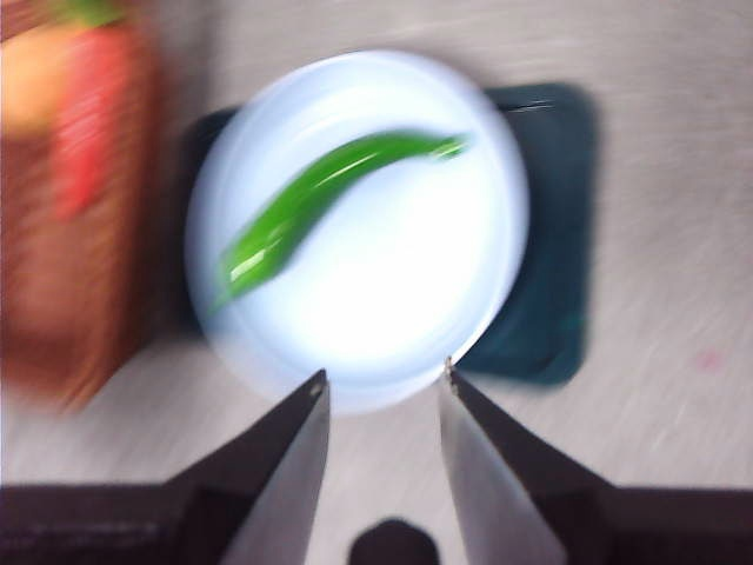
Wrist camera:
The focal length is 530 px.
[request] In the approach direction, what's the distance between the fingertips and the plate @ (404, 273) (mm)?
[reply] 180
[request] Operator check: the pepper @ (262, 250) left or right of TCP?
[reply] left
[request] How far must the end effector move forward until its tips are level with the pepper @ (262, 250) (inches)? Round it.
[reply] 8
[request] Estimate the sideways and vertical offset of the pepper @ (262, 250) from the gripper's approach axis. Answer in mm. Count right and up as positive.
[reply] [-73, -25]
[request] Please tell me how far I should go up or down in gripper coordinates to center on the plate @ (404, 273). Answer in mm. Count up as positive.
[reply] -34
